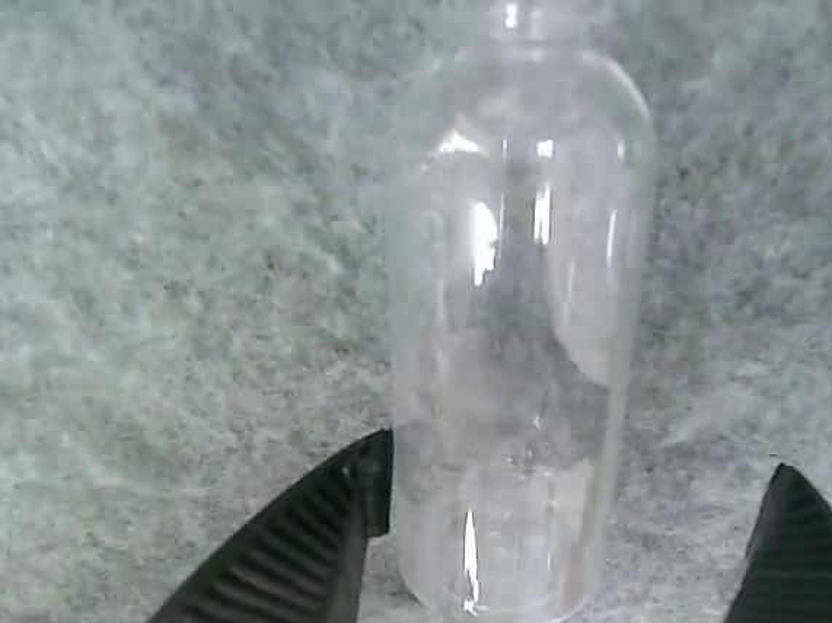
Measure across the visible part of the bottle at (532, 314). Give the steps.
Actual span: about 5.0 cm
Edges: (389, 303), (635, 323)
Span in the image = sqrt((635 - 389)^2 + (323 - 303)^2) = 247 px
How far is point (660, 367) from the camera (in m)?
0.14
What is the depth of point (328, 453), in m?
0.15
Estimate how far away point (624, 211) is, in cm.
11.8
